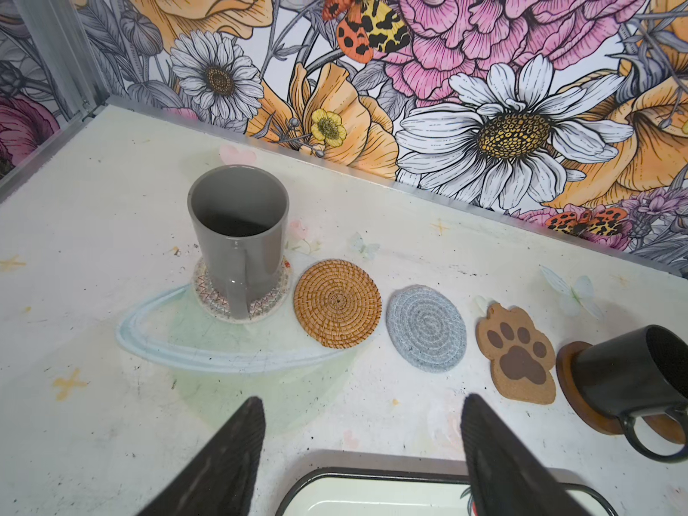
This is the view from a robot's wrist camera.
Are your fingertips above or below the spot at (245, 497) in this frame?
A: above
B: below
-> A
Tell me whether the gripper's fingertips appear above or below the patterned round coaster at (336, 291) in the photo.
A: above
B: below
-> B
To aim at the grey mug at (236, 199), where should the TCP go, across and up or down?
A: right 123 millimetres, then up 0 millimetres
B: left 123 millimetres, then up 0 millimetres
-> B
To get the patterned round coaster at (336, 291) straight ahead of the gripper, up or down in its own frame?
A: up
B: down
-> B
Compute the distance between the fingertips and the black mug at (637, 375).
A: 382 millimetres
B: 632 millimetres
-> A
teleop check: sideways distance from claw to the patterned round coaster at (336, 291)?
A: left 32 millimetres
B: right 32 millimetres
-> A
